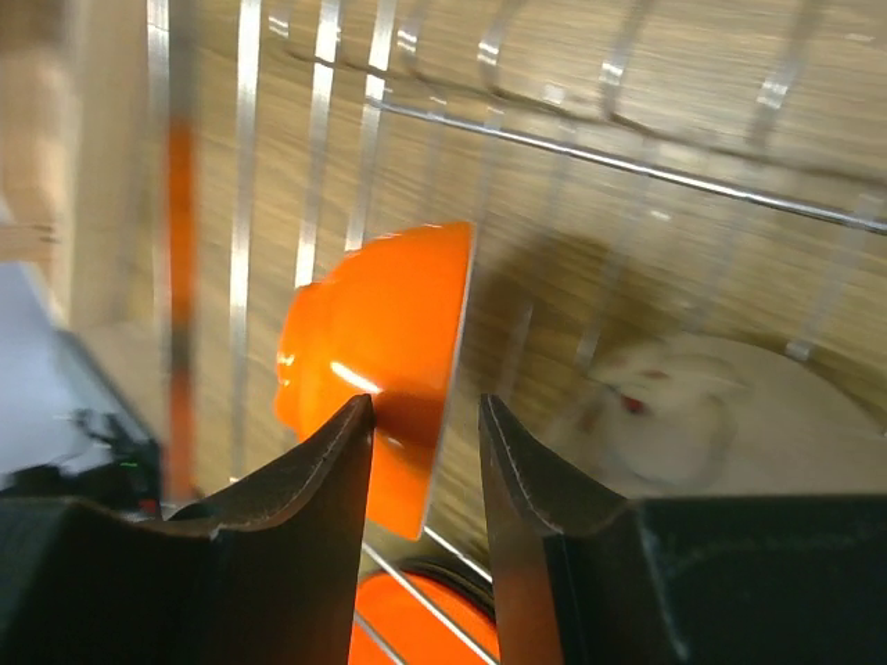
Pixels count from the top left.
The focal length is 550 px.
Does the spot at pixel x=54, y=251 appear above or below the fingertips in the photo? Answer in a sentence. In the photo, the spot at pixel x=54, y=251 is above the fingertips.
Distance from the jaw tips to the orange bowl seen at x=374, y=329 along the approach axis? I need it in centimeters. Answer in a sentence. Projected onto the approach axis, the distance from the fingertips to the orange bowl seen at x=374, y=329 comes to 2.2 centimeters.
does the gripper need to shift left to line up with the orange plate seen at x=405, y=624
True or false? True.
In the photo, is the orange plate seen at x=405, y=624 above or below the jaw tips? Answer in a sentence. The orange plate seen at x=405, y=624 appears below the jaw tips in the photo.
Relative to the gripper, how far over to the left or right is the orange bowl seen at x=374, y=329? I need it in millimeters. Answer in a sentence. Compared with the fingertips, the orange bowl seen at x=374, y=329 sits off to the side by 15 millimeters left.
